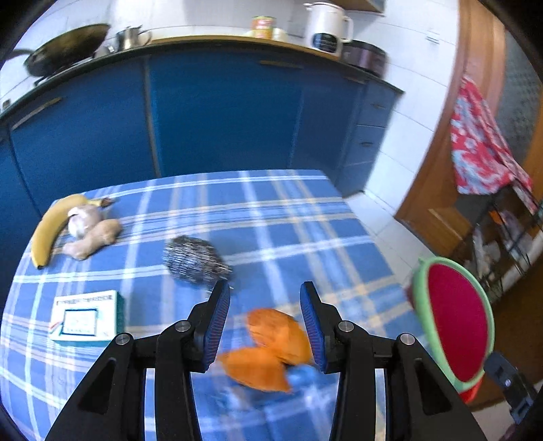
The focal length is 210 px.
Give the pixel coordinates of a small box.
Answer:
(88, 319)

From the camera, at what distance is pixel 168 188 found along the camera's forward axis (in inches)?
11.50

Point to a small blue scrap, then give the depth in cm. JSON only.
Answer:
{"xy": [302, 377], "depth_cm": 12.2}

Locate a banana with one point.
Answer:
(51, 227)

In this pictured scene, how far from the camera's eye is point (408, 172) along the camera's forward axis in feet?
3.413

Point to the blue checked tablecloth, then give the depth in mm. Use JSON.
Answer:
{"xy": [272, 221], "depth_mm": 264}

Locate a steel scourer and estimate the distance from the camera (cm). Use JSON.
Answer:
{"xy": [193, 261], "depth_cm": 16.9}

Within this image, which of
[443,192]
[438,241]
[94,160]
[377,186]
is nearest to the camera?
[94,160]

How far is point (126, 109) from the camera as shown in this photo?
33.3 cm

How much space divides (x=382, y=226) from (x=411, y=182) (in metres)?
0.343

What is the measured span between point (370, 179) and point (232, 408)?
148.1cm

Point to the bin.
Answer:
(455, 319)

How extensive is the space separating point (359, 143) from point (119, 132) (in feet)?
3.467

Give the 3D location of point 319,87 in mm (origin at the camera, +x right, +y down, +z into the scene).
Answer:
(186, -507, 589)

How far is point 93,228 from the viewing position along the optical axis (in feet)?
0.636

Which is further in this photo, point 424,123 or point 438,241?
point 438,241

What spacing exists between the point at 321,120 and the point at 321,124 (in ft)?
0.060

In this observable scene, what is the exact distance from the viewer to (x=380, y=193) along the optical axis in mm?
1274

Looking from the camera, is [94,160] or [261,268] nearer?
[261,268]

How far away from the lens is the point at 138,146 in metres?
0.414

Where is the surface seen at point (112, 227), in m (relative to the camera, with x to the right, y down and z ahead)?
(-0.189, -0.005, 0.207)

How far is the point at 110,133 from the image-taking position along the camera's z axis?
0.343 m

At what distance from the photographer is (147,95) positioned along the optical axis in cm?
34.5
